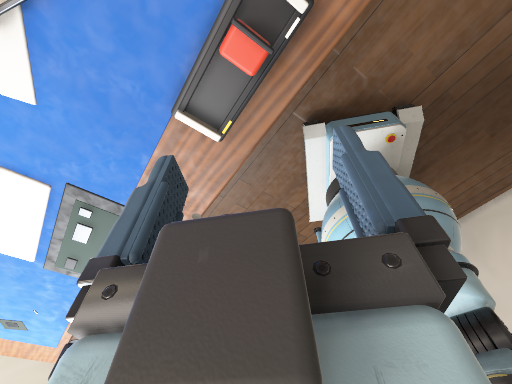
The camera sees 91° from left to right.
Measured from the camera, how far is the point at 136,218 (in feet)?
0.367

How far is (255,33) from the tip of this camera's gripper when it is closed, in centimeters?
28.8

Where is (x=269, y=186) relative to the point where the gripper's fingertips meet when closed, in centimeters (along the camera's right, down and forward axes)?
(8.4, -1.5, 141.1)

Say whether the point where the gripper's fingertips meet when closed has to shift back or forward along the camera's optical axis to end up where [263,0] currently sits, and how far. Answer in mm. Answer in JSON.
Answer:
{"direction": "forward", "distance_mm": 203}

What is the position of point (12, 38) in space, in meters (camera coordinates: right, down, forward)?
(-0.386, -0.243, 0.401)

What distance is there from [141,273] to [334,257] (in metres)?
0.057

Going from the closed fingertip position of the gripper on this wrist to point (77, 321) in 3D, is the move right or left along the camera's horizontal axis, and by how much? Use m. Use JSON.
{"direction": "left", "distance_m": 0.047}

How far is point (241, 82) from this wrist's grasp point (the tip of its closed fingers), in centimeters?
32.3

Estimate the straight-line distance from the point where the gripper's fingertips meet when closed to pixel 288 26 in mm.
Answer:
317

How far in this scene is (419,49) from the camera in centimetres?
109.1

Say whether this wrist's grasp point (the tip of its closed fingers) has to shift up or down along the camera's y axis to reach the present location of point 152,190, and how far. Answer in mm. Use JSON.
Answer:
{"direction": "down", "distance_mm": 19}

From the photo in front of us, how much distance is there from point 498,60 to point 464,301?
1.137m

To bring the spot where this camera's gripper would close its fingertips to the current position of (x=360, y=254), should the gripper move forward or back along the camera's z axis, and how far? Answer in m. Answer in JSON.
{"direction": "back", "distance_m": 0.089}

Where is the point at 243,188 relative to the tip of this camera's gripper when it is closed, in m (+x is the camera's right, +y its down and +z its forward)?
(-0.077, -0.002, 1.418)

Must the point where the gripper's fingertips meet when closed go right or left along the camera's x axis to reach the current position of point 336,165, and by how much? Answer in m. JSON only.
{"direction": "right", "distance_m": 0.047}

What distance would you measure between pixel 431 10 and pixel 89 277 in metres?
1.402

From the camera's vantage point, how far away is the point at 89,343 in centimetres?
6.3

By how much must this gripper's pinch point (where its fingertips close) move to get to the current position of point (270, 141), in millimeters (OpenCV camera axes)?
(79, -253, 1209)

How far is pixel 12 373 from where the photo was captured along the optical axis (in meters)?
2.135

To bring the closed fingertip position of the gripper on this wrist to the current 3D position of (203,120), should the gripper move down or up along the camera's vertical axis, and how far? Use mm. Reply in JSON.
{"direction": "up", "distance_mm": 115}
